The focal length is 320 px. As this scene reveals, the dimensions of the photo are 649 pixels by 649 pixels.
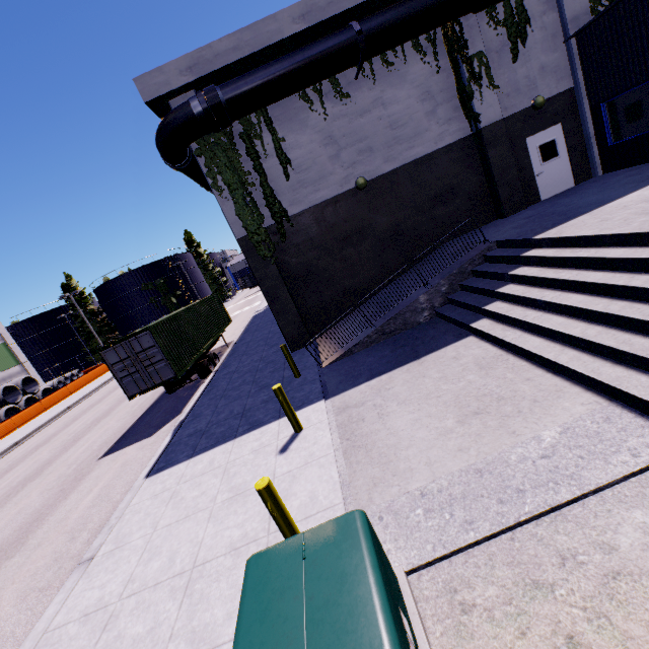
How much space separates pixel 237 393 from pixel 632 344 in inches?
408

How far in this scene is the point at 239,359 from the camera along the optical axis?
1616 centimetres

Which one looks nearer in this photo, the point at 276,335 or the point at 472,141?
the point at 472,141

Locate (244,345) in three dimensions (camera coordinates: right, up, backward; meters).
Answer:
(-4.63, -1.21, -18.89)

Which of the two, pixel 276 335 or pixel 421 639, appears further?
pixel 276 335

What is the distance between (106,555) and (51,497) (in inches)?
264

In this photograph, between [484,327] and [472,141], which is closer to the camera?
[484,327]

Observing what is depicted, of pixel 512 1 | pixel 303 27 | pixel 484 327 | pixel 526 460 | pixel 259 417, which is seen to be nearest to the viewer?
pixel 526 460

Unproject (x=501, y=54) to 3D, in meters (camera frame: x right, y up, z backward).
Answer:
(6.45, 9.84, -11.82)

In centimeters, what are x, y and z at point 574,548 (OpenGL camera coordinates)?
(252, -225, -327)

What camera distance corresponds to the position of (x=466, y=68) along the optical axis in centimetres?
1136

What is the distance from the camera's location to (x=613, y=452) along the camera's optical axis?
12.8 ft

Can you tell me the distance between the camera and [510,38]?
11688 millimetres

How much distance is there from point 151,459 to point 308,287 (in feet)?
26.3

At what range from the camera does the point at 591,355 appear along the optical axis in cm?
527

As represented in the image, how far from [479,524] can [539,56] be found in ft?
52.2

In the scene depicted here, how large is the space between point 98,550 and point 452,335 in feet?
30.1

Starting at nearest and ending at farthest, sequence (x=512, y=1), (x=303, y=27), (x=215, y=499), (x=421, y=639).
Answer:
(x=421, y=639) < (x=215, y=499) < (x=303, y=27) < (x=512, y=1)

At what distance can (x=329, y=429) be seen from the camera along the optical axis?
6.89 m

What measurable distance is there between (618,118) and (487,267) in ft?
27.1

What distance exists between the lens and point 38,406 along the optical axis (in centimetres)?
2820

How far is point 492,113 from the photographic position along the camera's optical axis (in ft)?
39.5

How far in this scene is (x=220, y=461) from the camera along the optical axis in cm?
754
